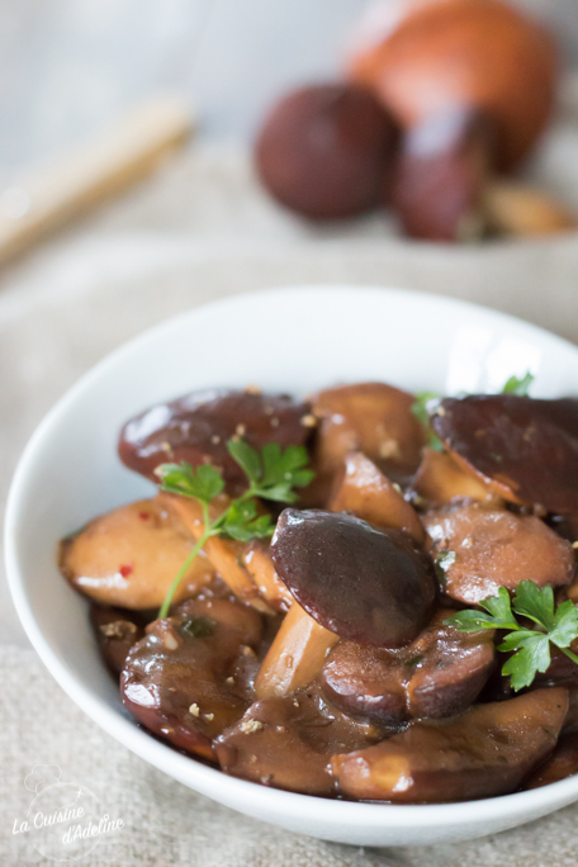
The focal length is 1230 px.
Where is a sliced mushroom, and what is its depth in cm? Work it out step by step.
Position in the image: (458, 754)
Edge pixels: (341, 787), (562, 721)
Size in pixels = sqrt((562 - 341)^2 + (787 - 721)^2) = 231 px
Physical size ≈ 4.7 cm
Depth = focal length * physical size / size in pixels = 1230 * 4.7 / 231 = 25.0 cm
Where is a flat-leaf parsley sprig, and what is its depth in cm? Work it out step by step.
Position in the image: (244, 508)
Edge pixels: (159, 611), (304, 448)
Size in pixels = sqrt((304 - 159)^2 + (611 - 448)^2) = 218 px
Physical size ≈ 5.3 cm
Depth = focal length * physical size / size in pixels = 1230 * 5.3 / 218 = 29.9 cm
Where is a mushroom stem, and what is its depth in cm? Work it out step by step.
Position in the image: (294, 654)
Edge pixels: (266, 697), (316, 621)
Size in pixels = sqrt((316 - 266)^2 + (697 - 621)^2) = 91 px
Physical size ≈ 2.0 cm
Depth = focal length * physical size / size in pixels = 1230 * 2.0 / 91 = 27.0 cm
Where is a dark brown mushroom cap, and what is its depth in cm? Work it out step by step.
Position in the image: (209, 430)
Edge pixels: (118, 448), (306, 412)
Size in pixels = sqrt((306 - 118)^2 + (448 - 412)^2) = 191 px
Physical size ≈ 4.8 cm
Depth = focal length * physical size / size in pixels = 1230 * 4.8 / 191 = 30.9 cm
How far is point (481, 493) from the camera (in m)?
0.29
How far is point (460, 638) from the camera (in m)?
0.26
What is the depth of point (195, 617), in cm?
28.3
